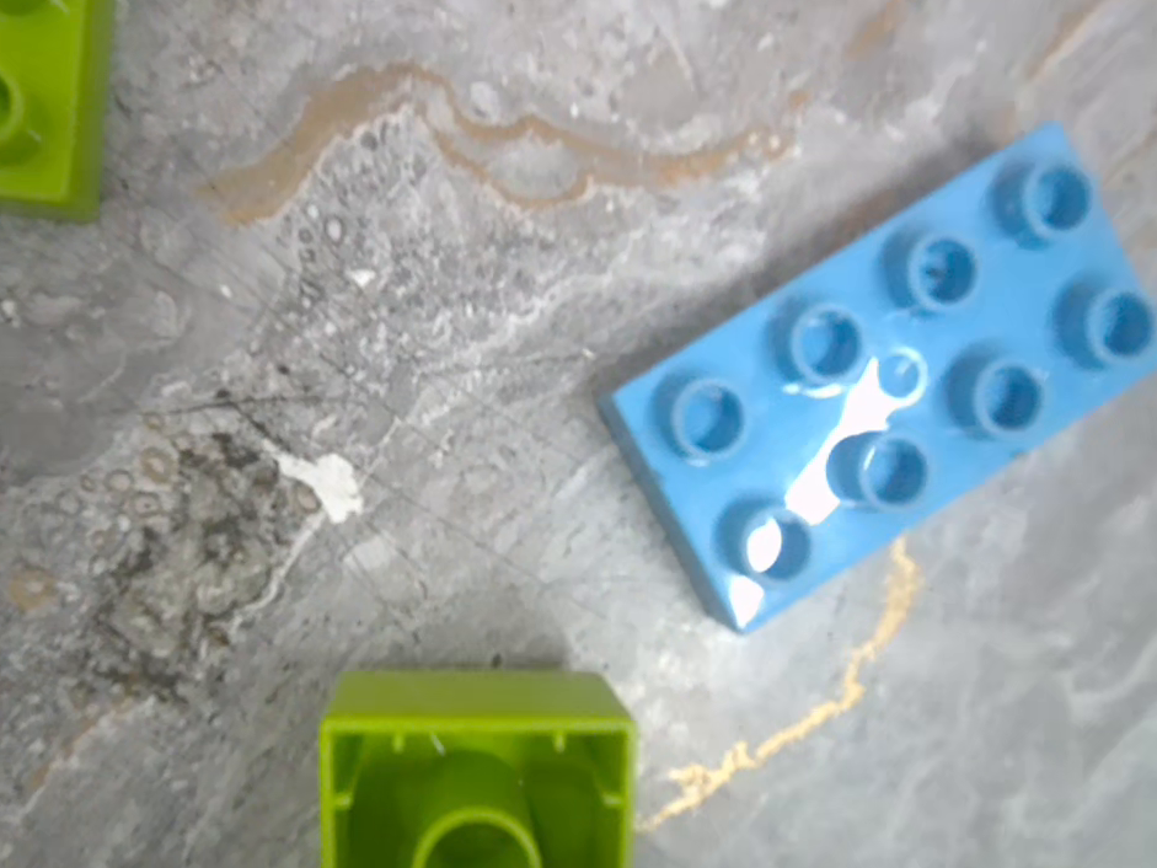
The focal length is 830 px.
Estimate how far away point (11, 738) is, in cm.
10.4
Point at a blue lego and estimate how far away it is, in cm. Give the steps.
Position in the image: (857, 401)
Endpoints: (666, 521), (1116, 240)
Size in pixels = sqrt((1116 - 666)**2 + (521 - 240)**2) = 531 px
True size ~ 6.5 cm
Distance from the camera = focal length * true size / size in pixels = 830 * 6.5 / 531 = 10.2 cm
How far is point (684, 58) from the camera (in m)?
0.11
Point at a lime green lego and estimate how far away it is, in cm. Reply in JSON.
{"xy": [472, 765], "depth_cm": 8.6}
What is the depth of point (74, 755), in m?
0.10
